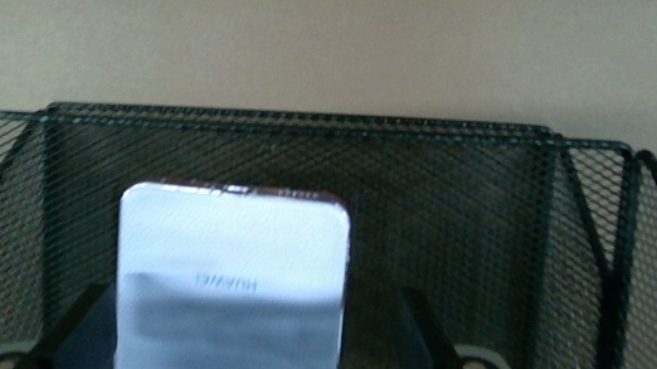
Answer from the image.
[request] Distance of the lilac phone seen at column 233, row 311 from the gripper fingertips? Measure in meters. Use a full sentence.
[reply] Measured at the fingertips, my distance to the lilac phone seen at column 233, row 311 is 0.011m.
